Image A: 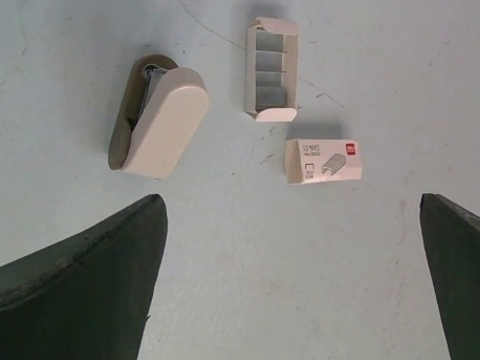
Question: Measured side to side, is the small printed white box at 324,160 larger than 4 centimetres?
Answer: no

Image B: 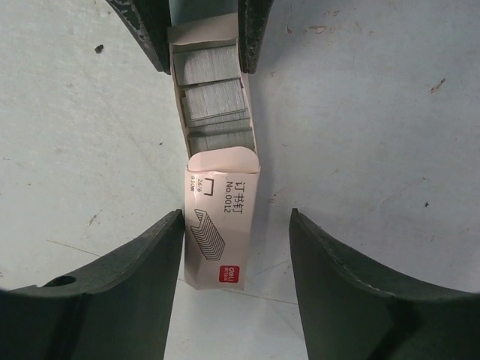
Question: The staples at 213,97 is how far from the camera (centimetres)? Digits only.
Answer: 12.6

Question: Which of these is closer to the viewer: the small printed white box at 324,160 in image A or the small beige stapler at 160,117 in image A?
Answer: small beige stapler

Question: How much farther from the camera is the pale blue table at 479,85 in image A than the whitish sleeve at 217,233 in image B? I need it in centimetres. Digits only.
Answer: 31.3

